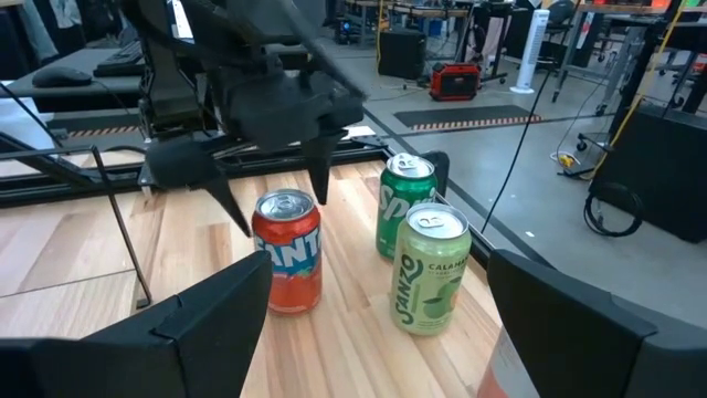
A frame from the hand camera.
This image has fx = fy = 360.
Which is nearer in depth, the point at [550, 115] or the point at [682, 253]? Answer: point at [682, 253]
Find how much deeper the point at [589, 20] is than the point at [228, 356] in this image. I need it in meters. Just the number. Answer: 3.81
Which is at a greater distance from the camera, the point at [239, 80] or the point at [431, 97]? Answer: point at [431, 97]
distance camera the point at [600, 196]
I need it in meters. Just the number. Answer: 2.03
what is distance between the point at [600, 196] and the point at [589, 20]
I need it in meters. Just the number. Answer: 2.95
